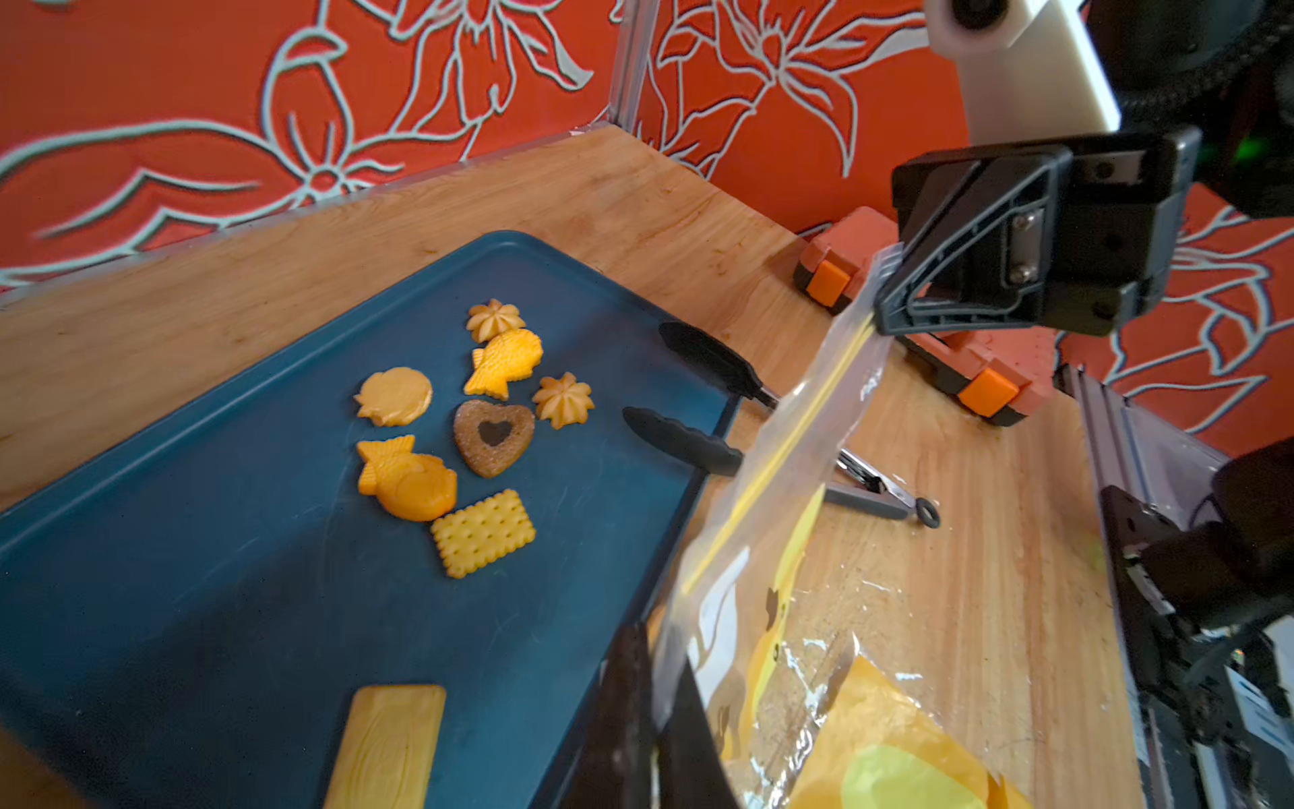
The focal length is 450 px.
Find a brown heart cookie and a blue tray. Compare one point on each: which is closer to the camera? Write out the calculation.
Brown heart cookie: at (492, 428), depth ≈ 28.7 cm
Blue tray: at (213, 591), depth ≈ 20.8 cm
Compare the depths: 20.8 < 28.7
Closer: blue tray
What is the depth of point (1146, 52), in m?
0.160
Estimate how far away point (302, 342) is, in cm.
29.2
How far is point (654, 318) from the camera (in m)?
0.417
